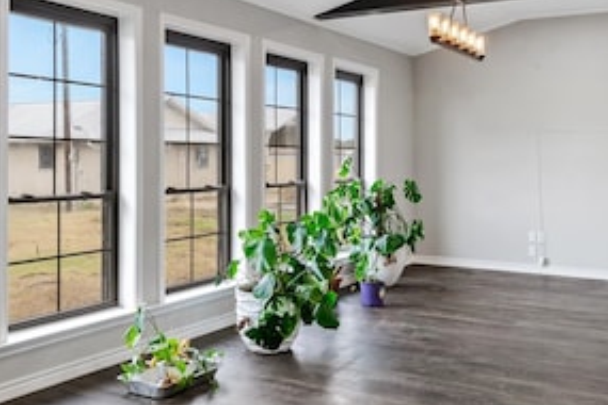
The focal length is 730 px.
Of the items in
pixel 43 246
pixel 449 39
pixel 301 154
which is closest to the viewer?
pixel 43 246

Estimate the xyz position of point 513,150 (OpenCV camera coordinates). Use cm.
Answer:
(239, -60, 820)

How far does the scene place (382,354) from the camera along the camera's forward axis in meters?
4.94

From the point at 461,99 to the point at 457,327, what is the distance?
3.57 metres

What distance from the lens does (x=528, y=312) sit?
6.19 metres

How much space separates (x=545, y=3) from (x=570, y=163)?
179 centimetres

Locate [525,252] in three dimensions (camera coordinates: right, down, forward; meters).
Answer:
(2.52, 0.56, 8.20)

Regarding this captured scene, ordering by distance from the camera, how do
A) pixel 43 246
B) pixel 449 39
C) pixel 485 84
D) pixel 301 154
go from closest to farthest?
pixel 43 246, pixel 449 39, pixel 301 154, pixel 485 84

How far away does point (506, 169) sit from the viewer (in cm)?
826

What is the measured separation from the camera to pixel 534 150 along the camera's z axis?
26.5ft

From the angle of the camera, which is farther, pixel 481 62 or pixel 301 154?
pixel 481 62

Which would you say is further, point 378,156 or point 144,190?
point 378,156

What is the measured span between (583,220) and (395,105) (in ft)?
7.97

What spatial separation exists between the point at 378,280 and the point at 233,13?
8.81ft

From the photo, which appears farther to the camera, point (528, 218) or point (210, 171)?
point (528, 218)

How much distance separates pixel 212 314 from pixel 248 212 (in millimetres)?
882

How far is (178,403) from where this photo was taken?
3999 mm

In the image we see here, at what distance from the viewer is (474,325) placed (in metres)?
5.76

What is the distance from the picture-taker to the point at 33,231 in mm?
4294

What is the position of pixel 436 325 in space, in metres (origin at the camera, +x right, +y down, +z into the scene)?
(1.05, 0.96, 5.78)

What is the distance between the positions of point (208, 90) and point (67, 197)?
161 cm

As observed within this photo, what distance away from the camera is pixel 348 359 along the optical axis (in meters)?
4.86

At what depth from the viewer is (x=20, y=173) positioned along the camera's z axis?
4.20m
